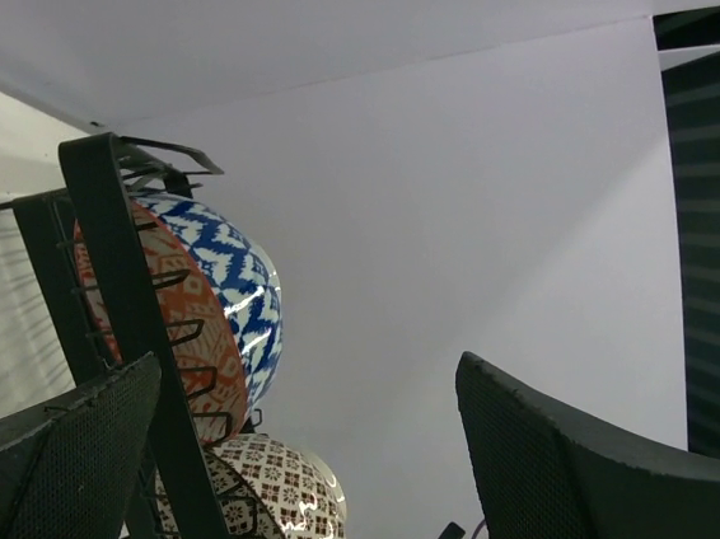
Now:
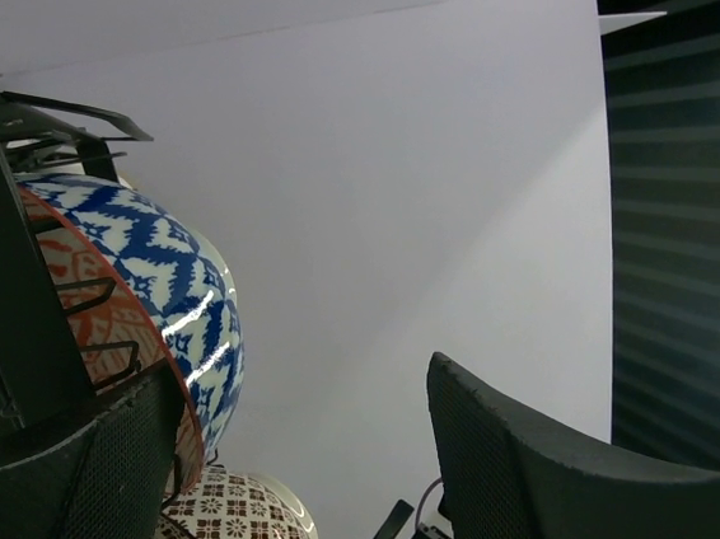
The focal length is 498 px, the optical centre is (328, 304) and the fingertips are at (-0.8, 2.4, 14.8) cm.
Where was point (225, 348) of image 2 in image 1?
[266, 321]
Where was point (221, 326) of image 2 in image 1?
[264, 303]
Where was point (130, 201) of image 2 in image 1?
[202, 211]
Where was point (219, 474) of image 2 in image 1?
[263, 438]
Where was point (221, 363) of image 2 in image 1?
[262, 330]
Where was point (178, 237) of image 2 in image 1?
[235, 237]
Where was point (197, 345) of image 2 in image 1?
[244, 313]
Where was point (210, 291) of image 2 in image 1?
[256, 277]
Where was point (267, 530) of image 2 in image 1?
[298, 480]
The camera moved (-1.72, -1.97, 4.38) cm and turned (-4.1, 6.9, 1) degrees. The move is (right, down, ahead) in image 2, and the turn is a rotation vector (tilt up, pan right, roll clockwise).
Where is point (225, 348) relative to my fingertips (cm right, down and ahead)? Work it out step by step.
Same point in image 1: (266, 321)
Lens distortion: small
Without the rotation = (266, 321) rotated by (4.1, -6.9, -1) degrees = (204, 287)
Shift in y = 287 - 348 = -61 px
Pixels from centre = 287 - 304 = -17 px
Depth = (focal length * move down - pixels from centre * move ahead) / shift = (498 * (-1.97) - (-17) * 4.38) / (-61) = (-981.06 - (-74.46)) / (-61) = -906.6 / (-61) = 14.9 cm
Right of the camera = (x - centre x) * depth / focal length = (225 - 328) * 14.9 / 498 = -3.1 cm
Down from the camera = (y - centre y) * depth / focal length = (348 - 304) * 14.9 / 498 = 1.3 cm
From the fingertips = (right, down, depth) - fingertips = (-3.1, 1.3, 14.9) - (-0.8, 2.4, 14.8) = (-2.3, -1.1, 0.1) cm
Would the fingertips close on that exact spot? maybe
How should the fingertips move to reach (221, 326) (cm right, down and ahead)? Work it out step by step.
Same point in image 1: (264, 303)
Lens distortion: small
Without the rotation = (264, 303) rotated by (4.1, -6.9, -1) degrees = (201, 268)
Shift in y = 268 - 326 = -58 px
Pixels from centre = 268 - 304 = -36 px
Depth = (focal length * move down - pixels from centre * move ahead) / shift = (498 * (-1.97) - (-36) * 4.38) / (-58) = (-981.06 - (-157.68)) / (-58) = -823.38 / (-58) = 14.2 cm
Right of the camera = (x - centre x) * depth / focal length = (221 - 328) * 14.2 / 498 = -3.1 cm
Down from the camera = (y - centre y) * depth / focal length = (326 - 304) * 14.2 / 498 = 0.6 cm
From the fingertips = (right, down, depth) - fingertips = (-3.1, 0.6, 14.2) - (-0.8, 2.4, 14.8) = (-2.3, -1.8, -0.6) cm
Would the fingertips close on that exact spot? maybe
